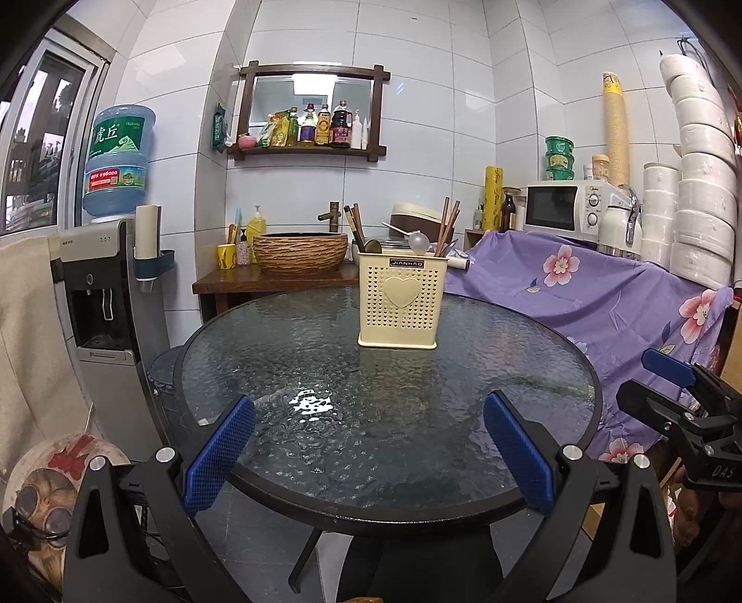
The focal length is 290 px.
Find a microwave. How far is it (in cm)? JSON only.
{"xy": [564, 207], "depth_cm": 90.9}
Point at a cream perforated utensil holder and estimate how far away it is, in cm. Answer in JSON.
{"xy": [398, 300], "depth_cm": 45.3}
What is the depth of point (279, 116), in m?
1.067
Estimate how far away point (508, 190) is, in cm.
126.5
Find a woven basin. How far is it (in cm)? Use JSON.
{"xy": [300, 253], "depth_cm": 96.4}
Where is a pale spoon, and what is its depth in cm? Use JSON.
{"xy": [418, 241], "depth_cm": 46.6}
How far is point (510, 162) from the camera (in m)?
1.303
